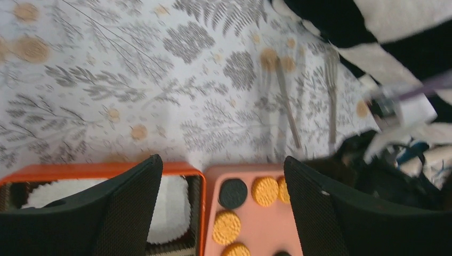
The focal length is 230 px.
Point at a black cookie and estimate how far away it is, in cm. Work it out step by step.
Location: (234, 189)
Endpoints: (233, 178), (233, 209)
Span in the image = 209 - 178 = 31 px
Actual span ~ 4.5 cm
Depth = focal length * actual span / span in the image = 230 * 4.5 / 31 = 33.4 cm
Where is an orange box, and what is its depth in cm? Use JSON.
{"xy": [37, 173], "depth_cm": 21.4}
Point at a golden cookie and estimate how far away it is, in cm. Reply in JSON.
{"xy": [226, 223], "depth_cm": 33.0}
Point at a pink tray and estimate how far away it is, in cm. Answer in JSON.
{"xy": [268, 234], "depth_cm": 38.1}
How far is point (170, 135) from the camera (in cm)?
31.9
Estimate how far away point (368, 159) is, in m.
0.229
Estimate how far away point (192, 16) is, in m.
0.324
